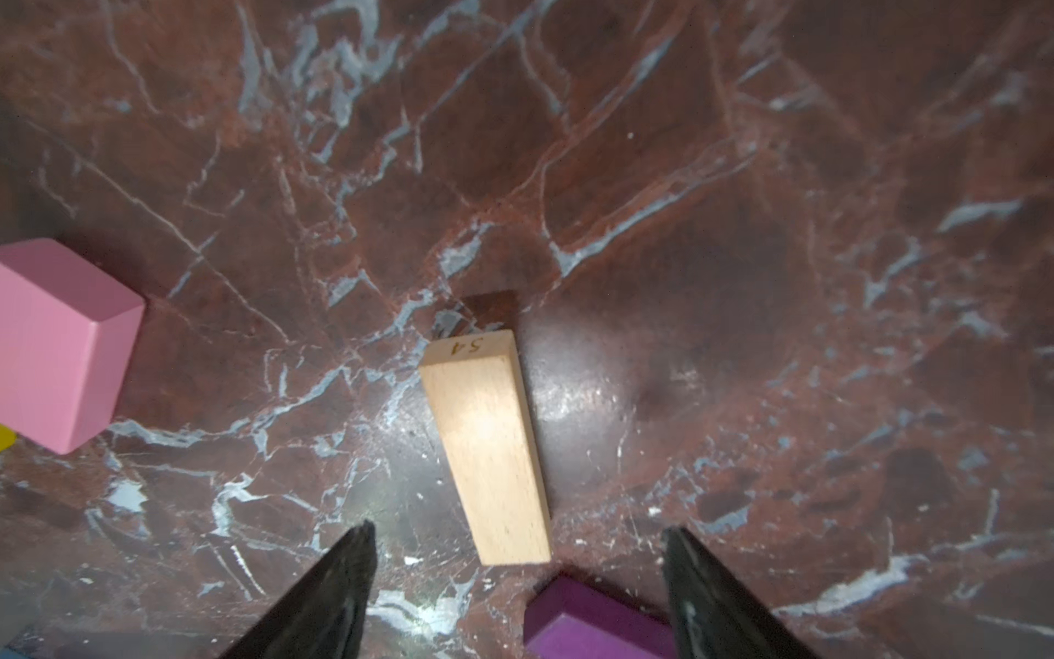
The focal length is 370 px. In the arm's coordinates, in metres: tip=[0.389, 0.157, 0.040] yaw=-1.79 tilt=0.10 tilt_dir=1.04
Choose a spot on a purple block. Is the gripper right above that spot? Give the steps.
Purple block: at (593, 621)
Where the gripper would land: (524, 484)
Gap right in the image ≈ 0.026 m
Gap up in the image ≈ -0.066 m
Image right, in the arm's axes = (cos(yaw), sin(yaw)) = (cos(-1.79), sin(-1.79)) = (-0.217, -0.976)
Image up, in the arm's axes = (-sin(yaw), cos(yaw)) = (0.976, -0.217)
Move = gap right × image right + gap up × image up = 0.026 × (-0.217, -0.976) + (-0.066) × (0.976, -0.217) = (-0.070, -0.011) m
Goal = tip + move = (0.389, 0.157) + (-0.070, -0.011) = (0.319, 0.146) m
Length of the move = √((-0.070)² + (-0.011)²) = 0.071 m
Lined up (within 0.02 m)? 0.071 ≥ 0.02, so no
